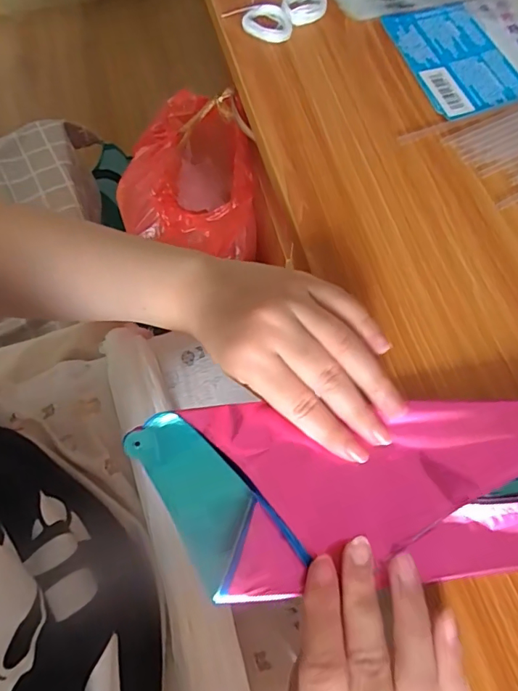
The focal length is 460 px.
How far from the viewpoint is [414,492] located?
9.66 inches

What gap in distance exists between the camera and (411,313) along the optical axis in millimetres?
286

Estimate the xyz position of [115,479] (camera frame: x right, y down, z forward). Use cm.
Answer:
(-13.1, 12.2, 43.4)

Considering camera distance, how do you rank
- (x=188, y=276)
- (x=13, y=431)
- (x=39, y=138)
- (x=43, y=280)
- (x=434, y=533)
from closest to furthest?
(x=434, y=533), (x=188, y=276), (x=43, y=280), (x=13, y=431), (x=39, y=138)

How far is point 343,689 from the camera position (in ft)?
0.65

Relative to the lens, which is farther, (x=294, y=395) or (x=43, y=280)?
(x=43, y=280)

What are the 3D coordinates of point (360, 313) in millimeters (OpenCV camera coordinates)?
(56, -18, 250)

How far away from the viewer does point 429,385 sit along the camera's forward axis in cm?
27.1

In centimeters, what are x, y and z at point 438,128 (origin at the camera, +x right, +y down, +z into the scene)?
(13.8, -16.6, 33.5)

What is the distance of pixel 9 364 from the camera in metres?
0.56

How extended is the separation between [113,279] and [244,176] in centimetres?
26.8

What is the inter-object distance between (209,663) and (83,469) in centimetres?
19.5

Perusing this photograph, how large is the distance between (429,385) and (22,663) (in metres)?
0.26

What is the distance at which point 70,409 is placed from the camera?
1.515 feet

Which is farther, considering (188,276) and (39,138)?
(39,138)

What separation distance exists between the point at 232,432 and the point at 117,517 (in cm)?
23.5

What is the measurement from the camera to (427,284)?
291 millimetres

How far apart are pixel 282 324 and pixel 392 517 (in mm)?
118

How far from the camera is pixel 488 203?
312 millimetres

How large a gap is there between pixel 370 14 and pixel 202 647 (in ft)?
1.85

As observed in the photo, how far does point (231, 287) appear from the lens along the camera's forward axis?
276mm

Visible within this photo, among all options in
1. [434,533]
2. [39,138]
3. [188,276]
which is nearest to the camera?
[434,533]

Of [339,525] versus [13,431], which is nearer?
[339,525]
